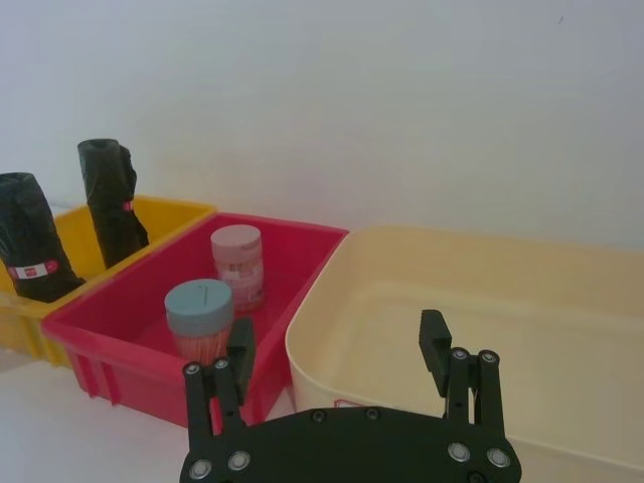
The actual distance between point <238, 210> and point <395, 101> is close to 0.270 meters.
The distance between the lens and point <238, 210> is 0.577 meters.
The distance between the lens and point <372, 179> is 0.491 meters.
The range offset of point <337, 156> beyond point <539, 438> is 0.201 meters.
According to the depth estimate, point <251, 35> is 0.460 meters from the camera.
